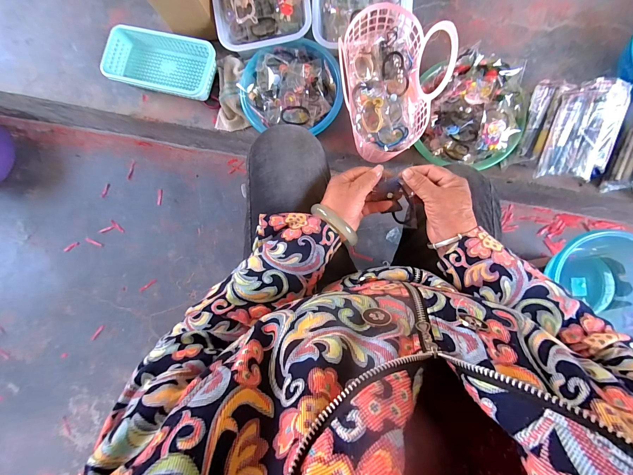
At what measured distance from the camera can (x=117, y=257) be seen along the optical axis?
88.7 cm

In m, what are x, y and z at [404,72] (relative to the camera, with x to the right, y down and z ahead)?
(0.170, -0.319, 0.544)

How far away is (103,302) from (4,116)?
0.66 m

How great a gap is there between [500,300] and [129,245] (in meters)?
0.98

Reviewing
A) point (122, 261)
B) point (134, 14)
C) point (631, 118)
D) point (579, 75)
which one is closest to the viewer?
point (631, 118)

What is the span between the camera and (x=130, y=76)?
2.296 ft

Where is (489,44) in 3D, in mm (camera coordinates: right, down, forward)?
(411, -458, 666)

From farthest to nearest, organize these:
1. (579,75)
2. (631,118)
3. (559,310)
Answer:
(579,75) → (631,118) → (559,310)

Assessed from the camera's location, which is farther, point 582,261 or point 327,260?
point 582,261

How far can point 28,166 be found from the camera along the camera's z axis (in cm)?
92.2

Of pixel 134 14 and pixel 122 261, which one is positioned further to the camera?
pixel 122 261

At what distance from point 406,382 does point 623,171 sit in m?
0.78

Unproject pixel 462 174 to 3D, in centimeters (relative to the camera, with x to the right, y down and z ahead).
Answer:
(26.5, -11.4, 51.0)

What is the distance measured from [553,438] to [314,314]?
163 millimetres

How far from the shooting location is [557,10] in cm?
65.6

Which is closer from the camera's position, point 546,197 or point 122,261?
point 546,197

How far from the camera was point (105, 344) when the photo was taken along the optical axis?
2.966ft

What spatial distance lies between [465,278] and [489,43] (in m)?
0.65

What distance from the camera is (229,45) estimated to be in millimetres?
641

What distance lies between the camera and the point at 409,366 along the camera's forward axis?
6.39 inches

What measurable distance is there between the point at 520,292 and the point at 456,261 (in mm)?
70

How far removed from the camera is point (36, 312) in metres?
0.89

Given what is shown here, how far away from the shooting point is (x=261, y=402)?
0.627ft
